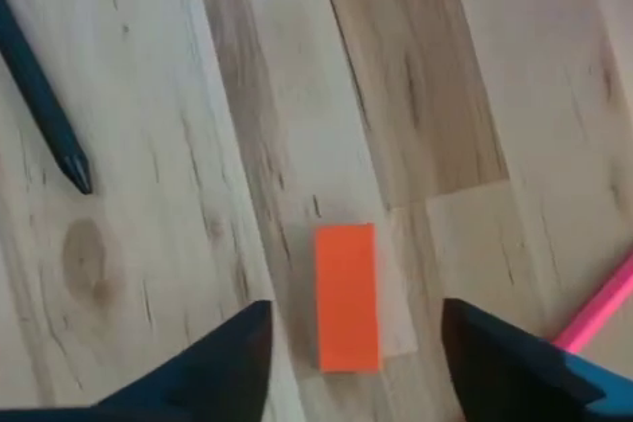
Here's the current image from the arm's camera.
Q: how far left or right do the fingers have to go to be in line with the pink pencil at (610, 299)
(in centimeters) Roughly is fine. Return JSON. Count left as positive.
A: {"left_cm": -9}
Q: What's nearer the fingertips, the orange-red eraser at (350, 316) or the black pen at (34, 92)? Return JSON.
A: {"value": "orange-red eraser"}
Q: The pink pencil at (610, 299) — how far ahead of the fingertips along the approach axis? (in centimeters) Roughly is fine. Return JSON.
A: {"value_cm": 3}
